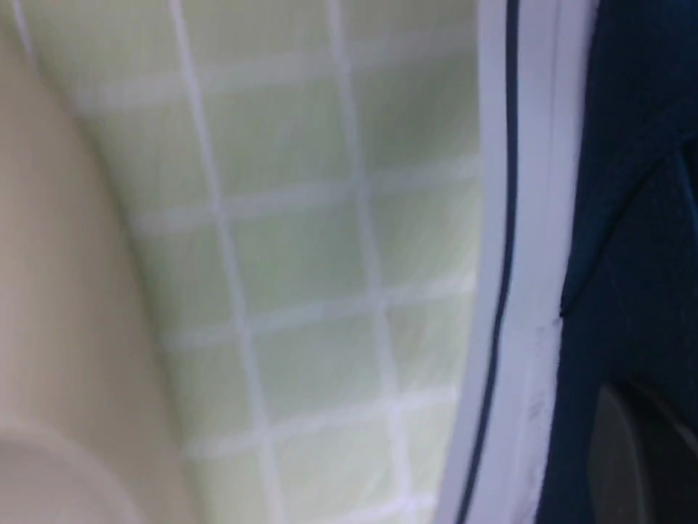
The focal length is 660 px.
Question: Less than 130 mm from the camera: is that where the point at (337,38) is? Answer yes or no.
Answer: no

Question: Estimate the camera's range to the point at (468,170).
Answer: about 228 mm

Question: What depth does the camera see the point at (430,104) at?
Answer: about 222 mm

